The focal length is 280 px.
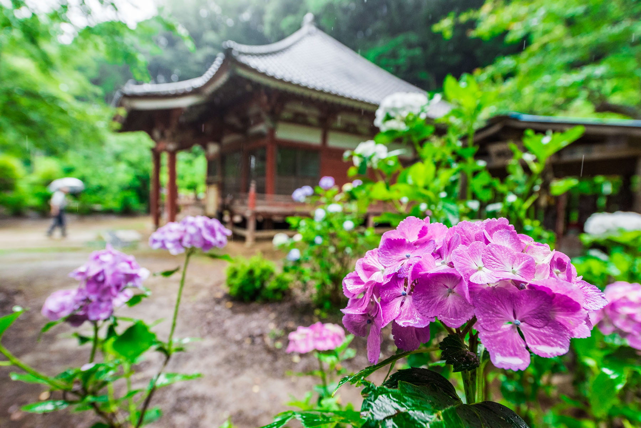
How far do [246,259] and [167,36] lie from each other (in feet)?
45.1

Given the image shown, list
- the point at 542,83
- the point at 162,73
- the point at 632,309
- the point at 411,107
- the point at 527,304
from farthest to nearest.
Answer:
the point at 162,73, the point at 542,83, the point at 411,107, the point at 632,309, the point at 527,304

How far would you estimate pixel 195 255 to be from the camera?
542cm

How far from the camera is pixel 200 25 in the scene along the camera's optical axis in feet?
28.0

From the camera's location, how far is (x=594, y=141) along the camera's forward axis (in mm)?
3184

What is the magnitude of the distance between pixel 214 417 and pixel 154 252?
5090 mm

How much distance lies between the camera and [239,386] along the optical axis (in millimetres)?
1812

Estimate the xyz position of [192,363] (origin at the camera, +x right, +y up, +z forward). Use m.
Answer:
(-0.93, -1.08, 2.03)

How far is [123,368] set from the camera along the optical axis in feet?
6.44

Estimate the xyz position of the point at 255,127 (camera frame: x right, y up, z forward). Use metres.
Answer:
(-1.54, 2.05, 6.61)

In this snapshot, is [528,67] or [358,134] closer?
[528,67]

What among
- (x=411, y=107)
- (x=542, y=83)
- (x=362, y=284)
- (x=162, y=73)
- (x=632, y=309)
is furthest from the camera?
(x=162, y=73)

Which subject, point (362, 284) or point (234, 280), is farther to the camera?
point (234, 280)

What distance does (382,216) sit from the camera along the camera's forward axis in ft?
3.48

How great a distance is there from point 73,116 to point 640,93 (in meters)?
11.5

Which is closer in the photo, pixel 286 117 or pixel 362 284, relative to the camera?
pixel 362 284

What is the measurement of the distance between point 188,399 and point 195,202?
8.22 meters

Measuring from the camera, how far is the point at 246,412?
159 centimetres

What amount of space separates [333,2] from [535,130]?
498 centimetres

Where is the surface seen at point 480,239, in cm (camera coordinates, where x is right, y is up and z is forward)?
(20, -3, 36)

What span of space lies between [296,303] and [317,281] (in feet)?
1.30

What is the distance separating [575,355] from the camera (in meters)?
1.84

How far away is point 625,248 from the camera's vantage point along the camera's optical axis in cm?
168
